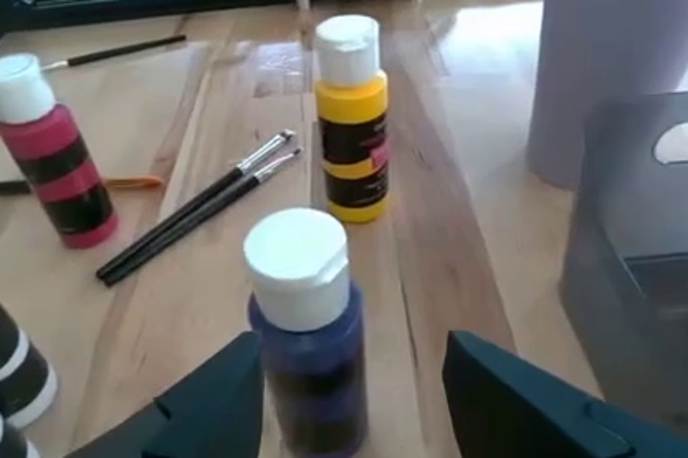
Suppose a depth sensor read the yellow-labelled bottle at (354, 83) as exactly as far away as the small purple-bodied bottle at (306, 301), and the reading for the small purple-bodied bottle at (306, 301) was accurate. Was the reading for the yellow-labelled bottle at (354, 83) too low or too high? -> too low
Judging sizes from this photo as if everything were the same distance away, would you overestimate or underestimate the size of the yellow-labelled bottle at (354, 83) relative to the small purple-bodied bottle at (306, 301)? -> underestimate
